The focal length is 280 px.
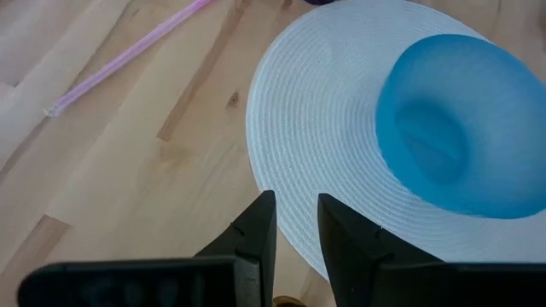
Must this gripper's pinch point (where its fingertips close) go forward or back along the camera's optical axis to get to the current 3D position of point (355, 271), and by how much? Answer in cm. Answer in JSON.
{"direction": "back", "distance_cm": 3.9}

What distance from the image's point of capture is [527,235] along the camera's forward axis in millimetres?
280

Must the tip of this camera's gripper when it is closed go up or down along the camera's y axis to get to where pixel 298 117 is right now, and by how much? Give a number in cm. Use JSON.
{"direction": "up", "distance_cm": 5.9}

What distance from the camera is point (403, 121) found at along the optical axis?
11.71 inches

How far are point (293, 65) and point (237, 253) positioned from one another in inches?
10.53

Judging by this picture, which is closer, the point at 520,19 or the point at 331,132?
the point at 331,132

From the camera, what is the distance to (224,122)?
0.27 m

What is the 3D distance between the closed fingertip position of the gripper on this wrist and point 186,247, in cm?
15.7

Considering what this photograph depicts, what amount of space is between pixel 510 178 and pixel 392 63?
0.548ft

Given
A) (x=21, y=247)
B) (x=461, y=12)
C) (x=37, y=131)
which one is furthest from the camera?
(x=461, y=12)

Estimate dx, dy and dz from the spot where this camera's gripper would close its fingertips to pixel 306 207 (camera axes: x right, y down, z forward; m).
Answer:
(0.019, 0.028, 0.145)

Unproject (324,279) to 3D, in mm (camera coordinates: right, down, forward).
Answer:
(43, 107, 239)

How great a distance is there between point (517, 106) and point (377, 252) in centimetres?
30.5

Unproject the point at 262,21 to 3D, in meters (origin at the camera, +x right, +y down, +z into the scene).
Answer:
(-0.015, -0.152, 0.312)

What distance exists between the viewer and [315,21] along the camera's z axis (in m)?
0.32

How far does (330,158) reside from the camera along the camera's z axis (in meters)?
0.27

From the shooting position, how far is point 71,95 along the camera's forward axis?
252mm

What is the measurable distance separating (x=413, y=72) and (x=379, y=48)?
0.07 m

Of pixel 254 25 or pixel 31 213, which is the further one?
pixel 254 25

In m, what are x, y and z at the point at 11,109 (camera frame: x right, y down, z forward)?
(-0.232, -0.041, 0.240)

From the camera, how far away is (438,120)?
0.30 meters

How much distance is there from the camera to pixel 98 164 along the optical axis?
0.782ft

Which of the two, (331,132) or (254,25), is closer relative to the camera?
(331,132)

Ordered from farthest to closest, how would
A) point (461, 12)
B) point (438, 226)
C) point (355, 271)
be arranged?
point (461, 12), point (438, 226), point (355, 271)

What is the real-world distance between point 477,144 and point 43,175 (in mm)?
416

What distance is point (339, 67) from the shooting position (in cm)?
30.8

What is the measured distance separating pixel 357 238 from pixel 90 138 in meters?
0.26
